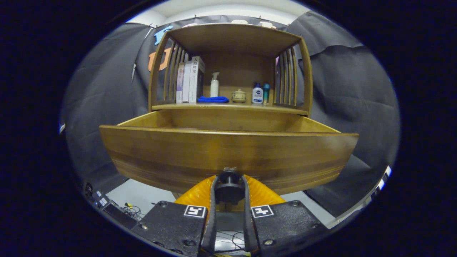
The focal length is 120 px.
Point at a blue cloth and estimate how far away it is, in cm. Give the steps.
Position in the image: (219, 99)
Edges: (197, 99), (229, 99)
Apparent size = 229 - 197 = 32 px
Physical size ≈ 14.6 cm
Distance from the camera = focal length × physical size / apparent size = 120 × 14.6 / 32 = 54.8 cm
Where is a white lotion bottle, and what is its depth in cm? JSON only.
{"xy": [215, 82], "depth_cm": 57.5}
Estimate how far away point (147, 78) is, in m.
0.814
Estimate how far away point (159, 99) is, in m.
0.865
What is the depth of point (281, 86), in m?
0.529
